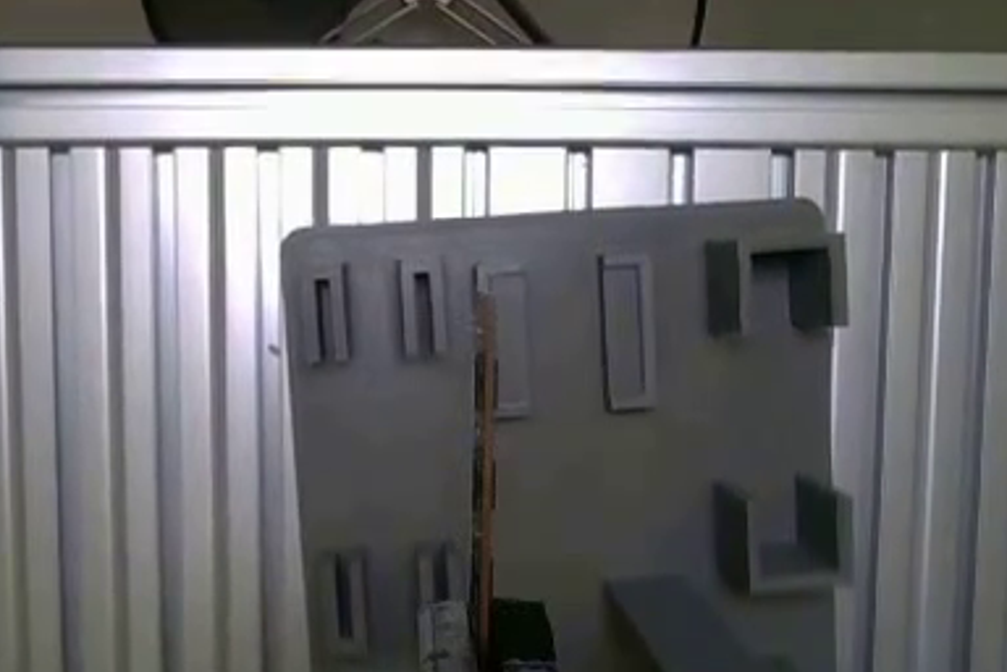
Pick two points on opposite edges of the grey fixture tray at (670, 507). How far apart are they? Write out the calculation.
Actual span ~ 20.5 cm
Opposite edges: (301, 483), (830, 459)
Span in pixels = sqrt((830 - 301)**2 + (483 - 459)**2) = 530 px
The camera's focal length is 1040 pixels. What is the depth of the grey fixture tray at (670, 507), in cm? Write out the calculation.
Depth = focal length * actual span / span in pixels = 1040 * 20.5 / 530 = 40.2 cm
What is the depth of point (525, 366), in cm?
38.7
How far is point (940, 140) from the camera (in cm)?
39.7
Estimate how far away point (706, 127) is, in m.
0.396
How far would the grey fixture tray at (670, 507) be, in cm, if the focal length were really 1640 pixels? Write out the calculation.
Depth = focal length * actual span / span in pixels = 1640 * 20.5 / 530 = 63.4 cm
